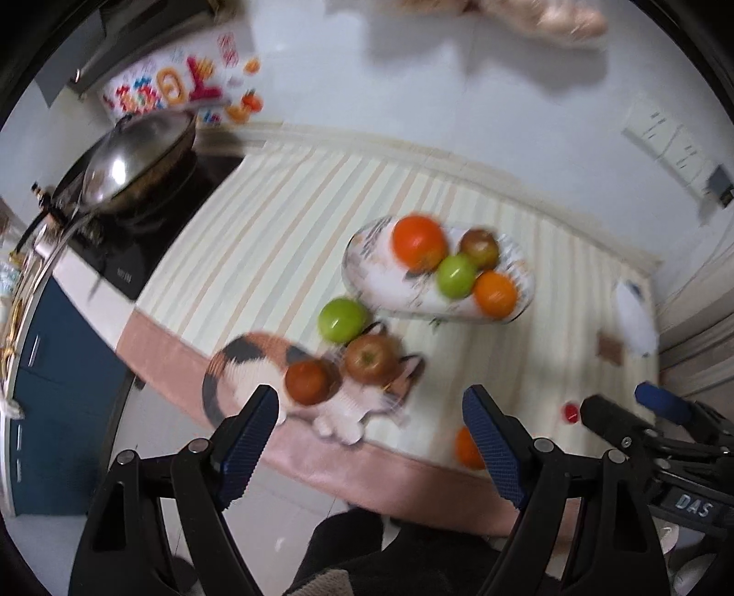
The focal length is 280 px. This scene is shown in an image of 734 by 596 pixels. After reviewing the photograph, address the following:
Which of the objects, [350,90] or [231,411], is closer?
[231,411]

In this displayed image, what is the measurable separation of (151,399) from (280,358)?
48.54 inches

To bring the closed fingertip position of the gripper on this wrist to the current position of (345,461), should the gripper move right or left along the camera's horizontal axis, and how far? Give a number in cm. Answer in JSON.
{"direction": "left", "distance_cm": 2.8}

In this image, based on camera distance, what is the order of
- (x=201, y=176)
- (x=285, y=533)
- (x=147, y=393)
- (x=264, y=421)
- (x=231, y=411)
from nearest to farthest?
(x=264, y=421) → (x=231, y=411) → (x=201, y=176) → (x=285, y=533) → (x=147, y=393)

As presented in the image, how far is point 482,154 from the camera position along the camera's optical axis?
0.419m

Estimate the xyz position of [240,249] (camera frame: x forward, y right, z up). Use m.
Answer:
(0.421, -0.212, 0.101)

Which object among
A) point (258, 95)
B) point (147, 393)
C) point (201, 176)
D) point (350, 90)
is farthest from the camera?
point (147, 393)

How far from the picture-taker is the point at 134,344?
1.154ft

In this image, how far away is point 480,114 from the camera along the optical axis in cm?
35.0

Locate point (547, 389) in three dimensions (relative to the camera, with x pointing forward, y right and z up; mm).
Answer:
(327, 251, -110)

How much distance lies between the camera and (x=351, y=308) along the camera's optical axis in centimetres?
32.8

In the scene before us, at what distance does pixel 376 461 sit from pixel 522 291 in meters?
0.304

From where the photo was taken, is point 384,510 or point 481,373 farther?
point 481,373

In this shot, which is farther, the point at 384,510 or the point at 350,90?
the point at 350,90

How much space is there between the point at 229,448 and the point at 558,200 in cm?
59.2

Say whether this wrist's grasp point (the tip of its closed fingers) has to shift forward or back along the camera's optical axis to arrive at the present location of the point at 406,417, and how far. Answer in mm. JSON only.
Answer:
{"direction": "forward", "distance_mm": 189}

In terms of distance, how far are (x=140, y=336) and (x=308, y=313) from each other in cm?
30.8

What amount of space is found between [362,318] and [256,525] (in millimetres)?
1103

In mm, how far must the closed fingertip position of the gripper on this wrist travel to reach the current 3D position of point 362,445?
215

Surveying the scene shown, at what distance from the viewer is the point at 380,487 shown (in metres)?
0.285

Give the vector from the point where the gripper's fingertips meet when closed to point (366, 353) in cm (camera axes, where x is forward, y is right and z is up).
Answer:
(16.1, -0.2, -1.0)

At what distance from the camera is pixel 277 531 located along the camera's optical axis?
832mm

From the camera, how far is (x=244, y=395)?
328 mm

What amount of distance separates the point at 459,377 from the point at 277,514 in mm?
1018

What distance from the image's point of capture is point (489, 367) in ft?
1.125

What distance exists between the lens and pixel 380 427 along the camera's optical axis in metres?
0.315

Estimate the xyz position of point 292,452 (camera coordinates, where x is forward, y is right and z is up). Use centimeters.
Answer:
(30.1, -9.2, -17.2)
